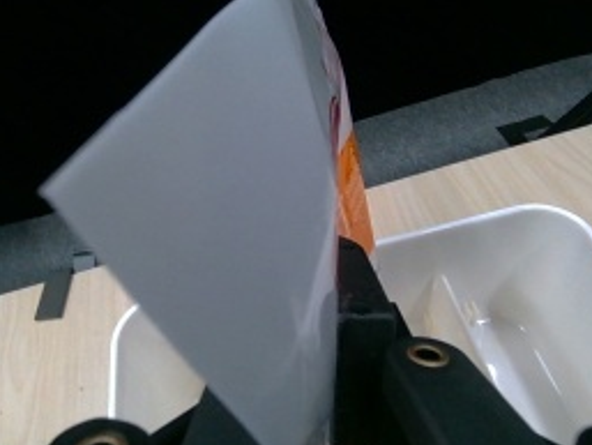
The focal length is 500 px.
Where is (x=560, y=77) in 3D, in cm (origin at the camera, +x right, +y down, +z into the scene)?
(68.2, -37.5, 134.8)

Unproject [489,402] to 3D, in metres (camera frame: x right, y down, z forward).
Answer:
(0.024, 0.022, 0.063)

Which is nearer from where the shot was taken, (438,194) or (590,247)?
(590,247)

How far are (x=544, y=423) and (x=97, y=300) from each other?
30.3cm

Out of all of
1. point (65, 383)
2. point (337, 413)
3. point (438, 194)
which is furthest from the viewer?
point (438, 194)

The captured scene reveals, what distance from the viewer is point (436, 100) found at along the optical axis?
135.3 cm

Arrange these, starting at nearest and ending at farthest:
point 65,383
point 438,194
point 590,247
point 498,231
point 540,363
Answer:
point 590,247 < point 498,231 < point 540,363 < point 65,383 < point 438,194

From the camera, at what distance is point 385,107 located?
1.206 m

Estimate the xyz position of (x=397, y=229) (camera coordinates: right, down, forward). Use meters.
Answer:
(0.073, 0.005, 0.372)

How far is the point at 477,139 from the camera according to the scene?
1.253 meters

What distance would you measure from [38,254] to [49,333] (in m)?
1.039

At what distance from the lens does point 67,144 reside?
96.4 centimetres

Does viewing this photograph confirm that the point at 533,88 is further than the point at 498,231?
Yes

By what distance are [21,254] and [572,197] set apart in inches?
51.12

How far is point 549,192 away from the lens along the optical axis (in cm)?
37.9

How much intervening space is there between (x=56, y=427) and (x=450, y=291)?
10.12 inches

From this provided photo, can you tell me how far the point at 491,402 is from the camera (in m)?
0.063

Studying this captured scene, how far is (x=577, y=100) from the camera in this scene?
50.66 inches

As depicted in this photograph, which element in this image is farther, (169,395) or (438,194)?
(438,194)

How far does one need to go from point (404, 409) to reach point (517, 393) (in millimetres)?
258

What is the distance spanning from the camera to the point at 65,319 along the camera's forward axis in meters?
0.361

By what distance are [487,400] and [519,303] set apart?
263mm

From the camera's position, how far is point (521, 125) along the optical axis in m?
1.262
